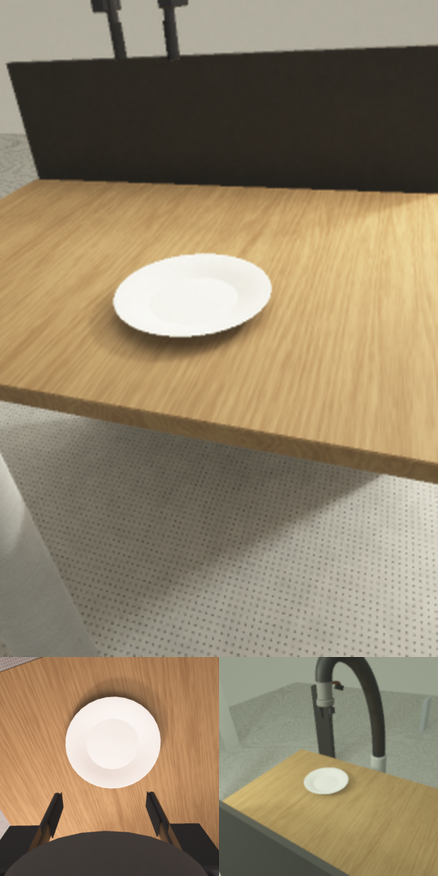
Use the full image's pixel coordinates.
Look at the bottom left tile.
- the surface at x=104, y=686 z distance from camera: 39.9 cm
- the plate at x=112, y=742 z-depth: 44.6 cm
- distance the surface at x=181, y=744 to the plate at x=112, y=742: 17.0 cm
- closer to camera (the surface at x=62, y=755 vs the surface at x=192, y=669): the surface at x=192, y=669
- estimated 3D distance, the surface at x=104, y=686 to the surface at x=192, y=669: 18.8 cm
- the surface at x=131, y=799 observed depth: 51.9 cm
